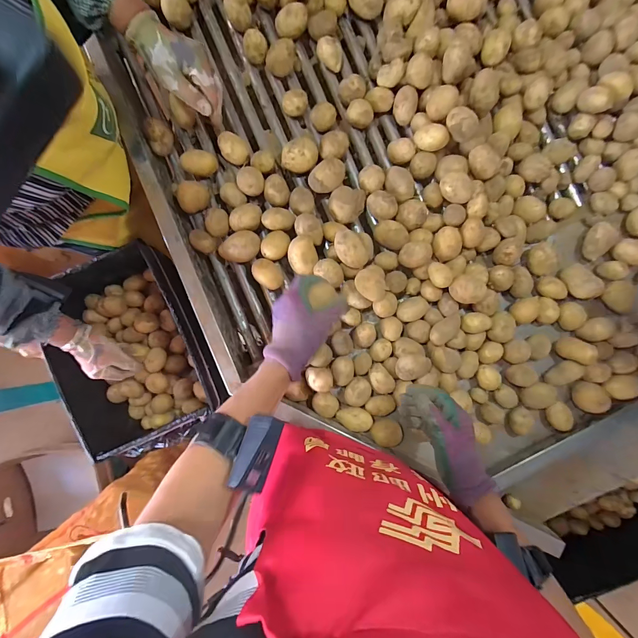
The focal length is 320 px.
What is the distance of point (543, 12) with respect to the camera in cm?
55.0

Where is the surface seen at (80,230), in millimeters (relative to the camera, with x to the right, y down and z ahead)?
(-434, -161, 592)

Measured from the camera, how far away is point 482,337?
532 millimetres

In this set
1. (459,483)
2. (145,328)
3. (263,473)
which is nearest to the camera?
(263,473)

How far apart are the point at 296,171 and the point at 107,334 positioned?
2.030 ft

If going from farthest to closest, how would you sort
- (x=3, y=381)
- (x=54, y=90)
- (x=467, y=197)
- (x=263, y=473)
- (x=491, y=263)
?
(x=3, y=381) > (x=491, y=263) > (x=467, y=197) > (x=263, y=473) > (x=54, y=90)

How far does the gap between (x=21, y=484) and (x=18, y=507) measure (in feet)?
0.253

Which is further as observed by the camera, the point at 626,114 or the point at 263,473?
the point at 626,114

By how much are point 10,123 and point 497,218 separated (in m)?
0.585

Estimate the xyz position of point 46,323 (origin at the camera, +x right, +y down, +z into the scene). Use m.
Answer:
(-0.427, 0.008, 0.509)

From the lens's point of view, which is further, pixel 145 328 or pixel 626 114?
pixel 145 328

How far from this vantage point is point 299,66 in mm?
572

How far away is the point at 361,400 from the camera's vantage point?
520 mm

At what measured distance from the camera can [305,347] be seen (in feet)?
1.313

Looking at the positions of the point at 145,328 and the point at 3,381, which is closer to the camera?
the point at 145,328

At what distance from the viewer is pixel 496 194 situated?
52.9 cm

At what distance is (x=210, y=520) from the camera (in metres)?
0.302

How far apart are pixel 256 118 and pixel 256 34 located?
0.121m

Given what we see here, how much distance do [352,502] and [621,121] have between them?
0.718 metres

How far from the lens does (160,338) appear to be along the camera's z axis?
78.2 centimetres

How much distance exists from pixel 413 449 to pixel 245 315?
0.366m

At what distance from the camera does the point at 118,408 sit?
29.34 inches

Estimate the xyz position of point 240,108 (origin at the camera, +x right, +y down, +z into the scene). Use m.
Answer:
(-0.137, -0.369, 0.570)
